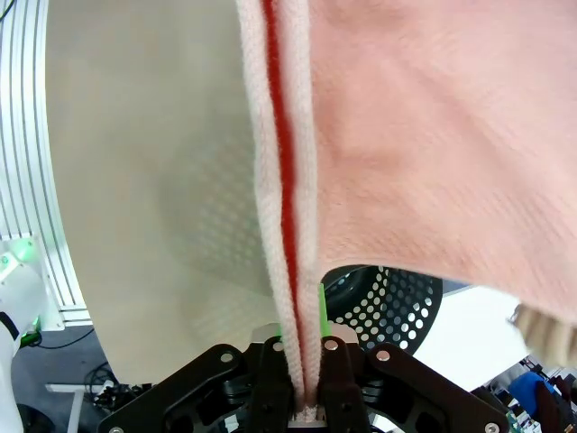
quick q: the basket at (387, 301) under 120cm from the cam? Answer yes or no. Yes
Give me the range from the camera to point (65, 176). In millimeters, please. 412mm
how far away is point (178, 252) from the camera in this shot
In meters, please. 0.51m
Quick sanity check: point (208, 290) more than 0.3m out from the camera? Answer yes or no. Yes
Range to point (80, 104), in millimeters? 384mm
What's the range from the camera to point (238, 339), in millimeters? 606mm
